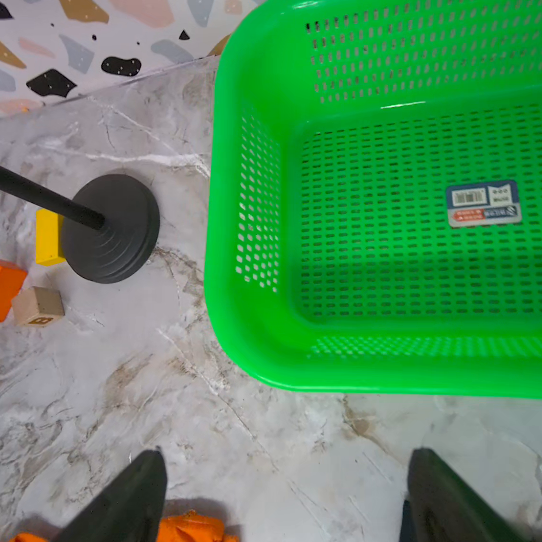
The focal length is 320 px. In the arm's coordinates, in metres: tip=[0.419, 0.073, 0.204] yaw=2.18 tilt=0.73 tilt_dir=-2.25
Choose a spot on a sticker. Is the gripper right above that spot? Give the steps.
Sticker: at (483, 203)
Spot straight below the gripper: (342, 401)
Offset right in the image ≈ 0.122 m
Offset up in the image ≈ 0.150 m
Image right, in the arm's axes = (cos(yaw), sin(yaw)) = (cos(2.18), sin(2.18)) = (-0.572, 0.820)
Image up, in the arm's axes = (-sin(yaw), cos(yaw)) = (-0.820, -0.572)
Move = offset right × image right + offset up × image up = 0.122 × (-0.572, 0.820) + 0.150 × (-0.820, -0.572) = (-0.193, 0.014) m
Goal = tip + move = (0.419, 0.073) + (-0.193, 0.014) = (0.226, 0.087) m
Length of the move = √((-0.193)² + 0.014²) = 0.194 m
Lined up (within 0.02 m)? 0.194 ≥ 0.02, so no
